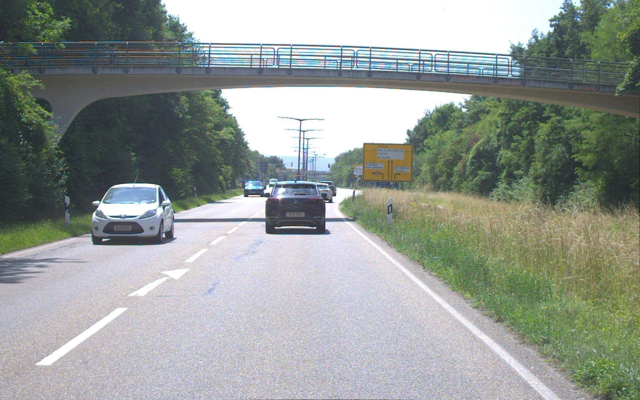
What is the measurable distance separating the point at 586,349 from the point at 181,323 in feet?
14.9

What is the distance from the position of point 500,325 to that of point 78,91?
1433 inches

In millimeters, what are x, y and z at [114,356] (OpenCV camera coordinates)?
(-1781, 1393, 10006)

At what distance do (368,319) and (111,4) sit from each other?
41855mm

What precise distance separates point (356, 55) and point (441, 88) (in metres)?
4.97

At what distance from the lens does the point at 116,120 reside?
6316 cm

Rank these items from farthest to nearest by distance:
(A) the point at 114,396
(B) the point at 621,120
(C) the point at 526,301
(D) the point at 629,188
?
(D) the point at 629,188, (B) the point at 621,120, (C) the point at 526,301, (A) the point at 114,396

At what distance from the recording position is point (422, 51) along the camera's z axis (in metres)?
46.6

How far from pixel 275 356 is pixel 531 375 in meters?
2.24

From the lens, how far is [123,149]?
61.4m

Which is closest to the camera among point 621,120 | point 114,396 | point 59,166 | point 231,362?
point 114,396

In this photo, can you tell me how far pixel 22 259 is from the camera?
2208 cm

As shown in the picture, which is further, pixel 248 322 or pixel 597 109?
pixel 597 109

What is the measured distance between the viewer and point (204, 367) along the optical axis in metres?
9.30

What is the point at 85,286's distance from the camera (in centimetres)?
1648

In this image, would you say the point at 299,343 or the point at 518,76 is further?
the point at 518,76

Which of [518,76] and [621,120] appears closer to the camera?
[518,76]

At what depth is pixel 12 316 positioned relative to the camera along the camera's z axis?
12824mm

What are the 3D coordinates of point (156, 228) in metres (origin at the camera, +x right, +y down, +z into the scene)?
(-3.96, 0.79, 28.07)

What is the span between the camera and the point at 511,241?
2106cm

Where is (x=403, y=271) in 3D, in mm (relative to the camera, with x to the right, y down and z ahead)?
(1442, 1248, 19127)

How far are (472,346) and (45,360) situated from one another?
3.83 metres

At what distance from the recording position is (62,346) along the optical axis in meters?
10.6
